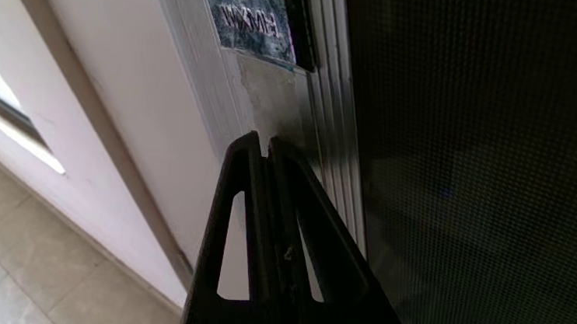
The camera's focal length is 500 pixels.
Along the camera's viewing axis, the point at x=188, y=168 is 30.4 inches out.
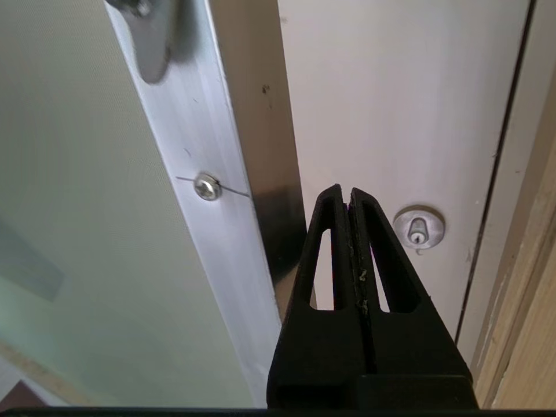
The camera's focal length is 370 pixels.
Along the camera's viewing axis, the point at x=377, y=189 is 14.0 inches out.
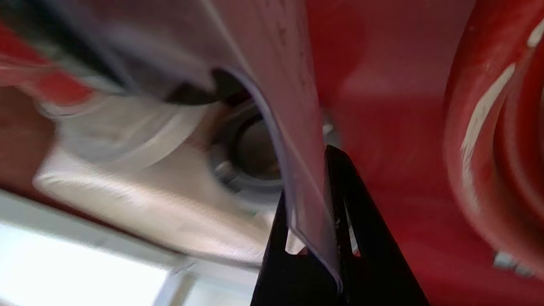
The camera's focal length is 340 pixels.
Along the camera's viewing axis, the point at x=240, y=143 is 9.2 inches out.
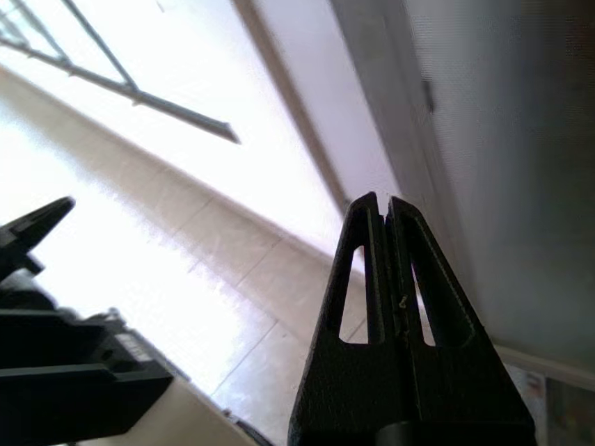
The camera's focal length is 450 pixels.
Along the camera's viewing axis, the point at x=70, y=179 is 123.4 inches out.
